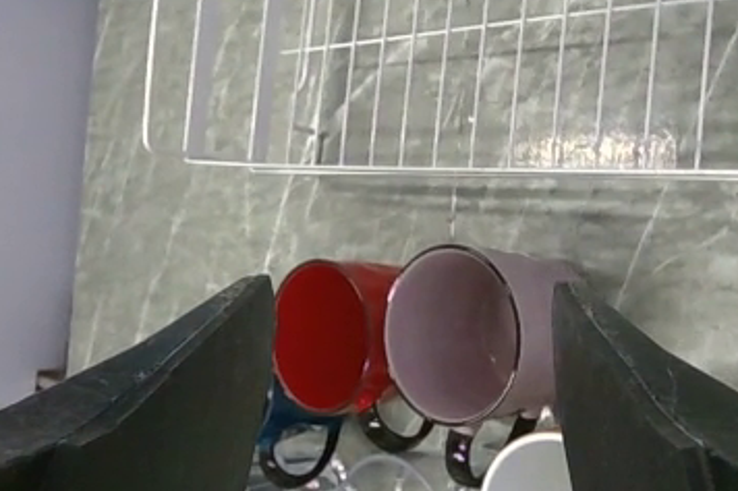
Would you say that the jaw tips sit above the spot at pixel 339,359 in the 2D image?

yes

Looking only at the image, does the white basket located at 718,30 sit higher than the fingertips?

yes

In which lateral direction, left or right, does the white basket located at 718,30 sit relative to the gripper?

right

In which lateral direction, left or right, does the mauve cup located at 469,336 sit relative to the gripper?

right

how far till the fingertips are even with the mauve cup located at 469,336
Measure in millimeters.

155

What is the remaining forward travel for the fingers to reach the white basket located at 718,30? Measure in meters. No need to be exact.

0.25

